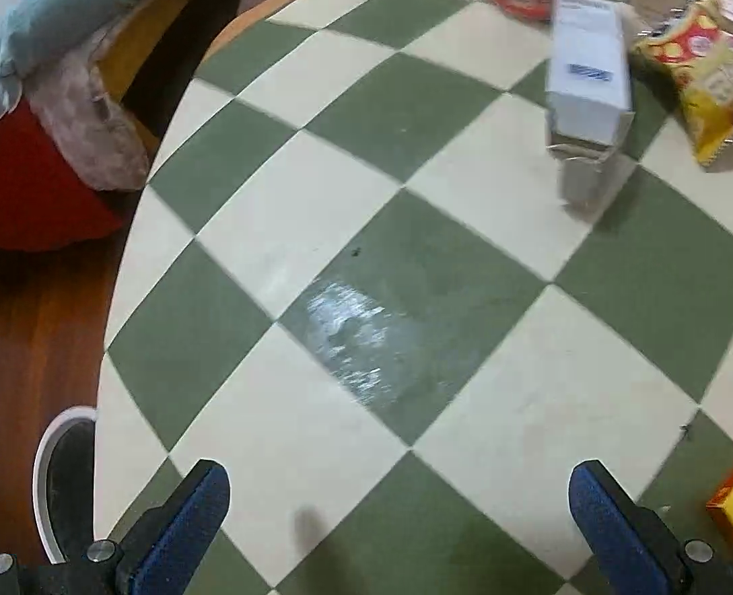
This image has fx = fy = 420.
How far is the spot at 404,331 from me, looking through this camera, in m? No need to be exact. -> around 0.15m
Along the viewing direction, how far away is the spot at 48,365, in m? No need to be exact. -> around 0.83m
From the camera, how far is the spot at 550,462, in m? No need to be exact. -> around 0.12m
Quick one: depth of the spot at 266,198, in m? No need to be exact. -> around 0.19m
